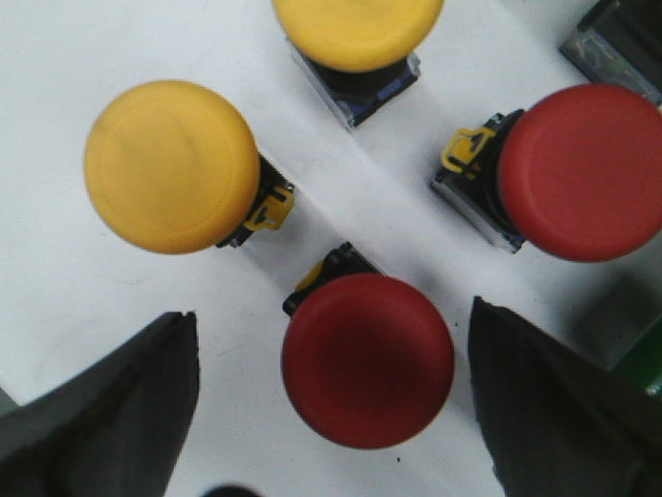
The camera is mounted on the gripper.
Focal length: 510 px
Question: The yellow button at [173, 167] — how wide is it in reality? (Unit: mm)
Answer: 37 millimeters

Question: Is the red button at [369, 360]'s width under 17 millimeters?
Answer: No

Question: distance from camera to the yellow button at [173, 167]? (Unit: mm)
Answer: 109 millimeters

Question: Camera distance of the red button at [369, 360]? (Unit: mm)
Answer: 111 millimeters

